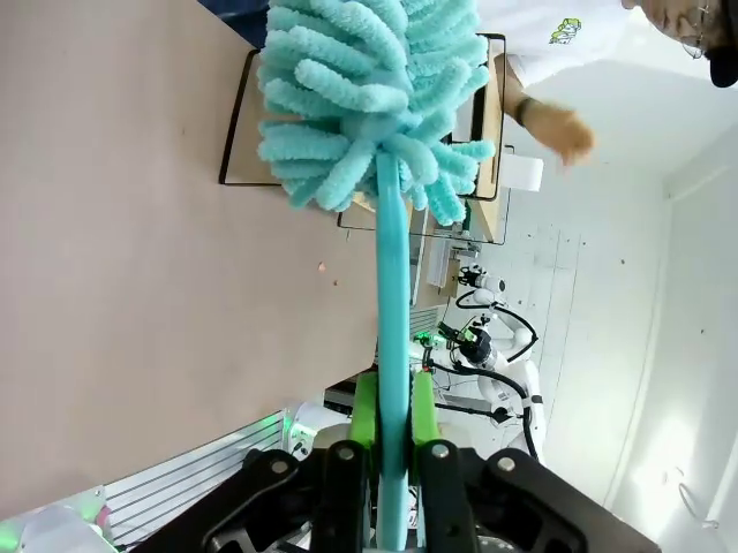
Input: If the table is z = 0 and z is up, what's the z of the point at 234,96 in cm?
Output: 0.0 centimetres
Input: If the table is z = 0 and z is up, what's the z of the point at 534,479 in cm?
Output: 40.4 centimetres
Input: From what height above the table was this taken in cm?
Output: 38.9 centimetres
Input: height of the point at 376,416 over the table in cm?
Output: 35.4 centimetres
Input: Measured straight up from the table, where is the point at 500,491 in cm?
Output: 39.6 centimetres
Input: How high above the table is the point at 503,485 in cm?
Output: 39.6 centimetres
